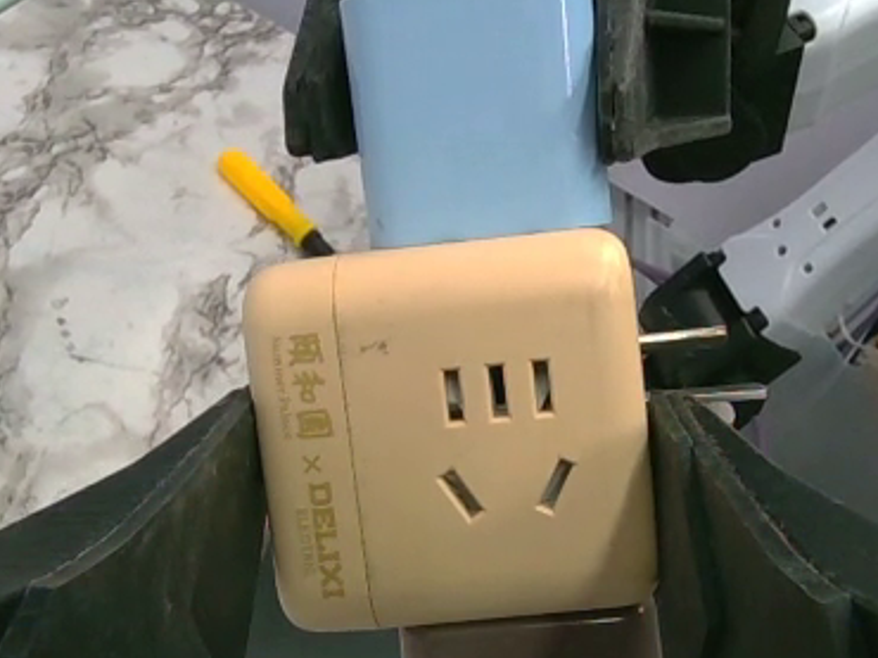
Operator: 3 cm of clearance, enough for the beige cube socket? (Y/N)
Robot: N
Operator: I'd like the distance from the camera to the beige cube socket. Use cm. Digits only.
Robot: 13.3
